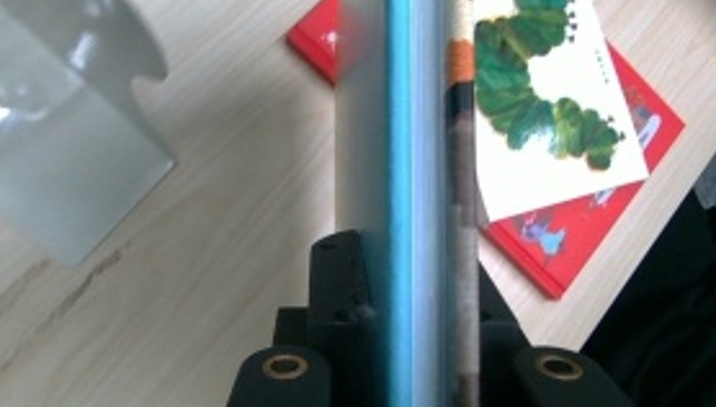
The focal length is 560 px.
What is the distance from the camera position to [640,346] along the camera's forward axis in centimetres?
46.2

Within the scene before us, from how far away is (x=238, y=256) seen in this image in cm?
32.6

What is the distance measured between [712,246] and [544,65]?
0.967ft

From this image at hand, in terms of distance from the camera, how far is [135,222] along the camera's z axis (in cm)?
31.3

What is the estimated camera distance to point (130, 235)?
311 mm

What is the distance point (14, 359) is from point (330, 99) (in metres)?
0.235

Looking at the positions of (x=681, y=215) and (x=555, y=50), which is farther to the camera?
(x=681, y=215)

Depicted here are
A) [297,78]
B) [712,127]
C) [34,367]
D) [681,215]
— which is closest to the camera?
[34,367]

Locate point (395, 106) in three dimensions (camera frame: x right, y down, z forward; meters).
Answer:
(0.005, -0.012, 0.071)

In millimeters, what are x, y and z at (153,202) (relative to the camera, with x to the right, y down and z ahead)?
(-118, -1, 318)

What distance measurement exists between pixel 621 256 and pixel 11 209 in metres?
0.391

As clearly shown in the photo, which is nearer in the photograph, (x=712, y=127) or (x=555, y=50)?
(x=555, y=50)

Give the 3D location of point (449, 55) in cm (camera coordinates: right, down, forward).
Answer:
(1.1, -1.8, 7.1)

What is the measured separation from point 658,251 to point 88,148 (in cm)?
47.3

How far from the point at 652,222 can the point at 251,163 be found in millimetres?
292

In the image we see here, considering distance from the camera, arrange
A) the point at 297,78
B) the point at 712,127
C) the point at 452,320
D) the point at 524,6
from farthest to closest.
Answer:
the point at 712,127 → the point at 524,6 → the point at 297,78 → the point at 452,320

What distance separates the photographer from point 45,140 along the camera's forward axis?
1.004 ft

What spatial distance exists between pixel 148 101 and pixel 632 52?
1.155ft

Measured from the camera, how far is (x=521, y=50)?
1.242ft

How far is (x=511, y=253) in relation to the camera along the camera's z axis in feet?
1.204

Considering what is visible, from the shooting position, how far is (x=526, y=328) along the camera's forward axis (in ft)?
1.213

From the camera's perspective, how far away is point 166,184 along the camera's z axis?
322mm

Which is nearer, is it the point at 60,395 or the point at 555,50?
the point at 60,395
